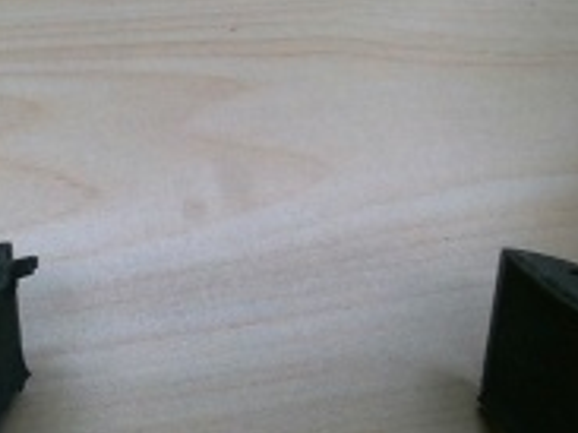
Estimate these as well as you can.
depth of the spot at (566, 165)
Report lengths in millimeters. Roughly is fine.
136
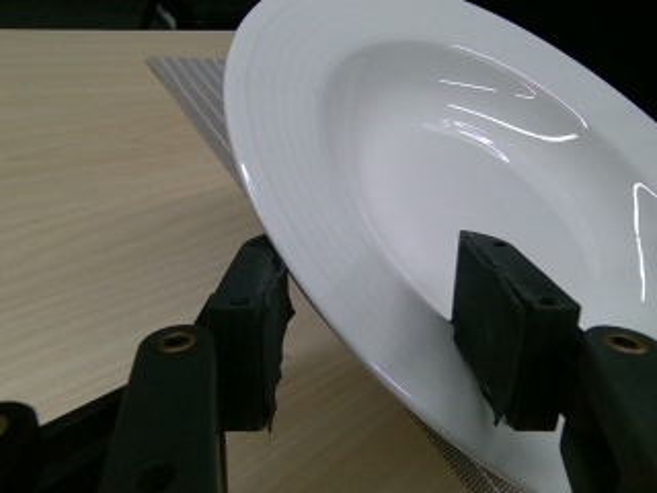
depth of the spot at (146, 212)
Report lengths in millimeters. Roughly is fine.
267
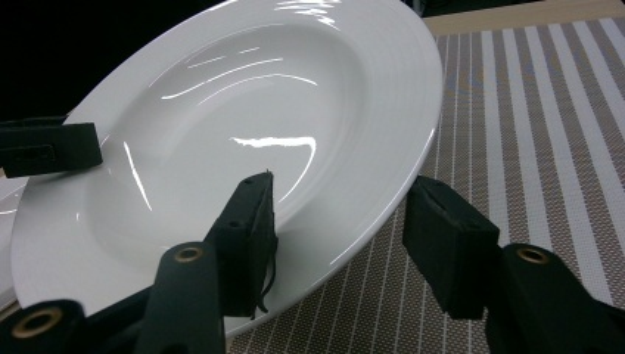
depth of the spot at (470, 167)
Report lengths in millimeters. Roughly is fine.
255
